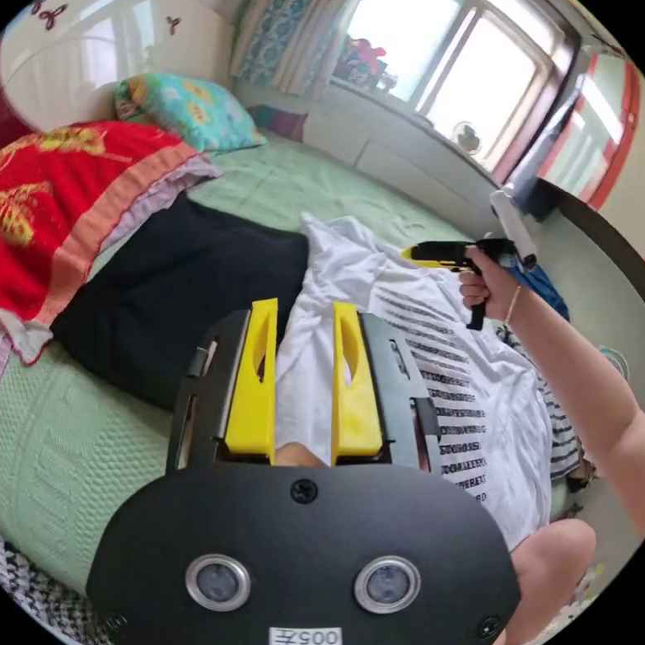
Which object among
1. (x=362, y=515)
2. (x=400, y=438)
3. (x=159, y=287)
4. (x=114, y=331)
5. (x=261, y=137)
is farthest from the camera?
(x=261, y=137)

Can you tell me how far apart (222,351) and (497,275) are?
0.997 ft

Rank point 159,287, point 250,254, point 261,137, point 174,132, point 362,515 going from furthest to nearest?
point 261,137
point 174,132
point 250,254
point 159,287
point 362,515

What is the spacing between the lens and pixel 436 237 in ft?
3.07

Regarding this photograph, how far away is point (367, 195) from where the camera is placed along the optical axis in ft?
2.81

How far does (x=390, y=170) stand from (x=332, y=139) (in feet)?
1.31

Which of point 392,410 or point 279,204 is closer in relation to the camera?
point 392,410

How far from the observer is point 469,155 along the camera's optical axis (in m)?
1.11

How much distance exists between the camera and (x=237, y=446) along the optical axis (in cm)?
6.1

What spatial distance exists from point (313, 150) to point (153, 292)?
1.29 metres

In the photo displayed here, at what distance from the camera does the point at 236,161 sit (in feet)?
1.90

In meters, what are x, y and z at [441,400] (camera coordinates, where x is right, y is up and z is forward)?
(0.175, -0.115, 0.306)

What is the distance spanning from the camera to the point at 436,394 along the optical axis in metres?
0.31

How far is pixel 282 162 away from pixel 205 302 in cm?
74.8

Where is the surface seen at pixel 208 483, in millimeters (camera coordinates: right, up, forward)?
(-28, -41, 45)

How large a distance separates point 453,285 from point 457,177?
3.998 feet

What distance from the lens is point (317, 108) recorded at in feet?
3.21

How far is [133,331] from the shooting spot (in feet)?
0.58

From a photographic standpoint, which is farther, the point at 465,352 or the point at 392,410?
the point at 465,352

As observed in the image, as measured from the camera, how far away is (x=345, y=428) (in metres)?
0.07

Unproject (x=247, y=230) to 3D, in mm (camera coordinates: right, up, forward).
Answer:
(-123, 153, 351)

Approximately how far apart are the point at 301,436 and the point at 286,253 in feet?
0.89
